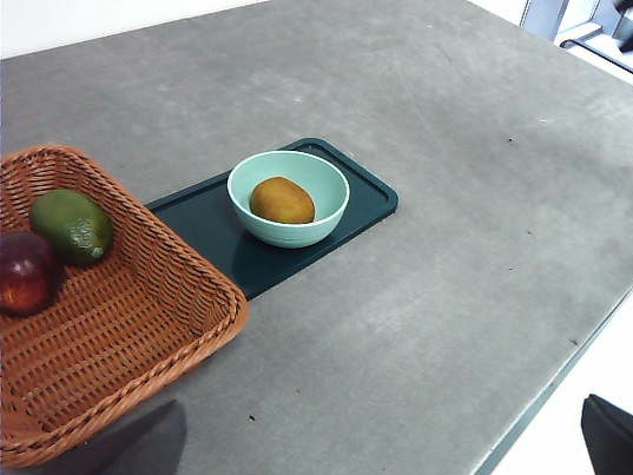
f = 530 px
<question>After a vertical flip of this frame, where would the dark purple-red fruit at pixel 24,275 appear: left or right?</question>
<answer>left</answer>
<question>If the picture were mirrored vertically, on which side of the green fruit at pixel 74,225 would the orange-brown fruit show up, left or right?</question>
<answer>right</answer>
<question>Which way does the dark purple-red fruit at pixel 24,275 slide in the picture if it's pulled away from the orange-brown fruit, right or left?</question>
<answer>left</answer>
